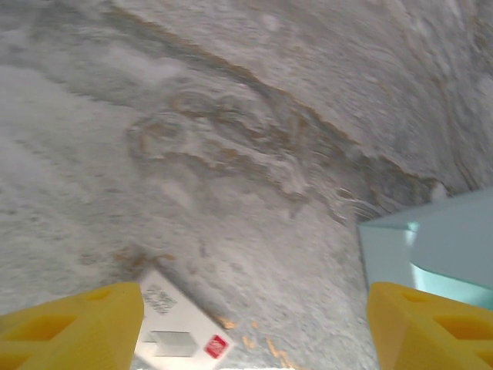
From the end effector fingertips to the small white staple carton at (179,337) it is 6.1 centimetres.
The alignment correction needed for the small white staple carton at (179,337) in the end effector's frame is 3.3 centimetres left and 4.6 centimetres down.
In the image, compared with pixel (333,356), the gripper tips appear higher.
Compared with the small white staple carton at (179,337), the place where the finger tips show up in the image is higher.
